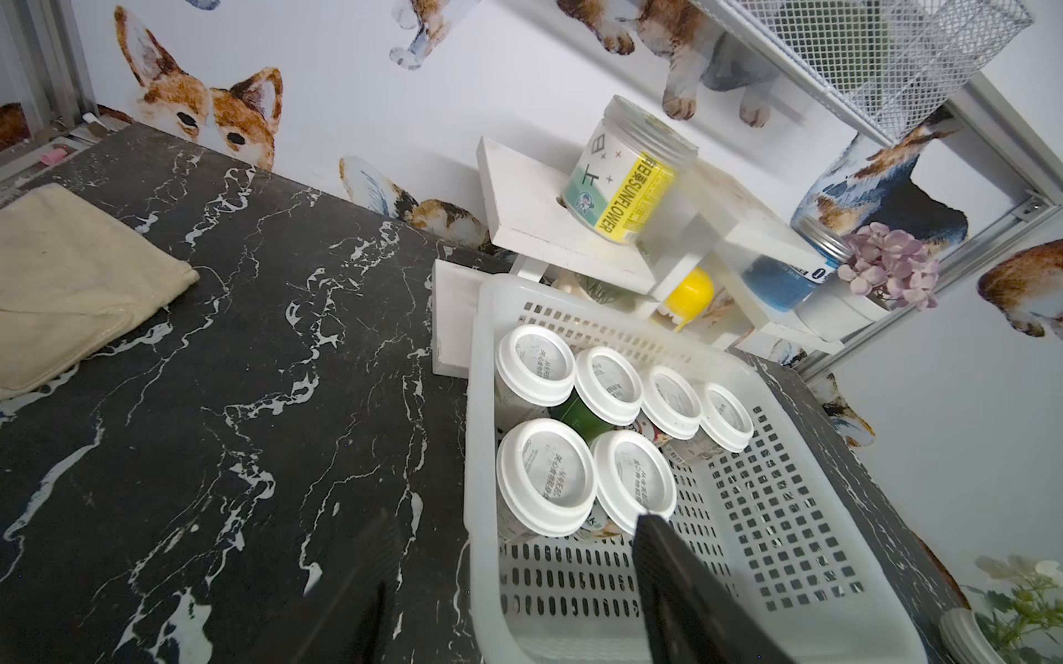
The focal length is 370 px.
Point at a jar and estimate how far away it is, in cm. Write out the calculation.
Pixel: (627, 179)
Opposite edges: (584, 148), (661, 198)
Span in the image = sqrt((661 - 584)^2 + (198 - 148)^2) = 92 px
Real span ≈ 7.5 cm
Distance = focal length * real span / span in the image = 370 * 7.5 / 92 = 30.2 cm
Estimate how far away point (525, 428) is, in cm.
24.8
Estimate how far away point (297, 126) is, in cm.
43.3
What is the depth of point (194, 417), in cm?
24.7
